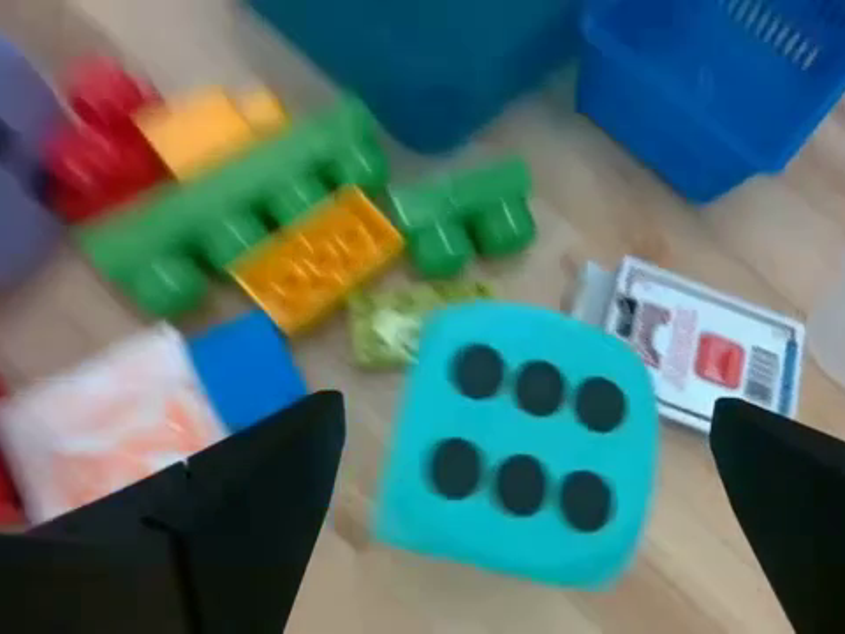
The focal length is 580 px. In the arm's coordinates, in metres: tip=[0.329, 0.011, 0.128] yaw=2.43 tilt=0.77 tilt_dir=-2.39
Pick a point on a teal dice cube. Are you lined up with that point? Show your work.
Teal dice cube: pixel (520, 441)
Where the gripper would land, going straight down: (491, 466)
Gap right in the picture ≈ 0.008 m
Gap up in the picture ≈ 0.007 m
Picture right, in the arm's axes = (cos(yaw), sin(yaw)) = (cos(2.43), sin(2.43)) = (-0.757, 0.653)
Picture up, in the arm's axes = (-sin(yaw), cos(yaw)) = (-0.653, -0.757)
Move = gap right × picture right + gap up × picture up = 0.008 × (-0.757, 0.653) + 0.007 × (-0.653, -0.757) = (-0.011, 0.000) m
Target = tip + move = (0.329, 0.011) + (-0.011, 0.000) = (0.318, 0.011) m
Distance to move = √((-0.011)² + 0.000²) = 0.011 m
Lined up (within 0.02 m)? 0.011 < 0.02, so yes
